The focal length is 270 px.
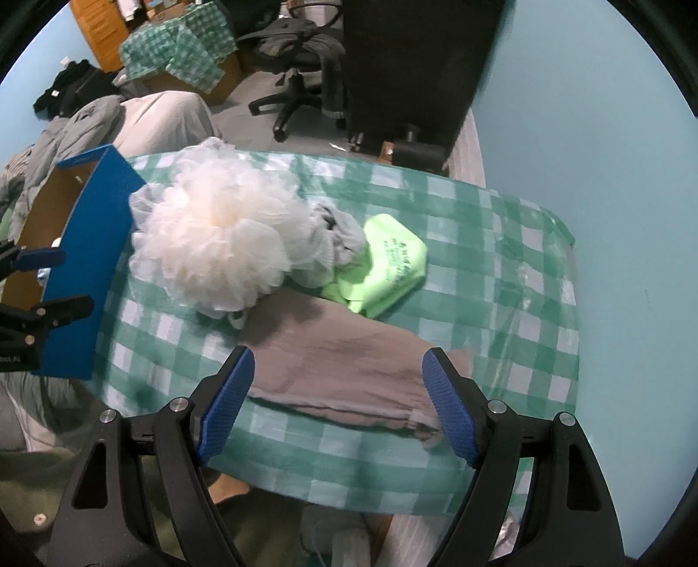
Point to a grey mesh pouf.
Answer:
[336, 236]

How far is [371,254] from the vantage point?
27.4 cm

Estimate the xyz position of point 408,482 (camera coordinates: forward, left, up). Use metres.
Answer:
(0.202, -0.069, -0.193)

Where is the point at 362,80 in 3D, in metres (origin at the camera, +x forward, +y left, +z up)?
(0.780, -0.093, 0.744)

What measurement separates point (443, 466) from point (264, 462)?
0.577ft

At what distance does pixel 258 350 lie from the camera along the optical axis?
0.757 ft

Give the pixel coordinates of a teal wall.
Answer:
(589, 109)

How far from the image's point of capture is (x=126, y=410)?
0.23 metres

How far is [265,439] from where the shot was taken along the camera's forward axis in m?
0.22

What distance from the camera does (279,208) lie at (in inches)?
7.32

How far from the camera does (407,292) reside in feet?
0.87

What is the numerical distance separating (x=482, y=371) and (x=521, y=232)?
0.18 metres

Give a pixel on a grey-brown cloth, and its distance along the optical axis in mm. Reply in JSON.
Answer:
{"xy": [344, 371], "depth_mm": 210}

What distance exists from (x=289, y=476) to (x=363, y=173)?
34.8 cm

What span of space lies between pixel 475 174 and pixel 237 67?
1.84m

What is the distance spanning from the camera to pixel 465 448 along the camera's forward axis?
0.214 ft

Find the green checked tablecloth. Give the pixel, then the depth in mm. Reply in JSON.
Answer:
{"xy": [501, 279], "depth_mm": 263}

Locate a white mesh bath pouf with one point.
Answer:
(218, 249)

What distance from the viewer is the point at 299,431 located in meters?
0.23

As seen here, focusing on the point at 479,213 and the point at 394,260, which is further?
the point at 479,213

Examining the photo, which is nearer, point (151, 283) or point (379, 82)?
point (151, 283)

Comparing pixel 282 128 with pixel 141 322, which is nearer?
pixel 141 322
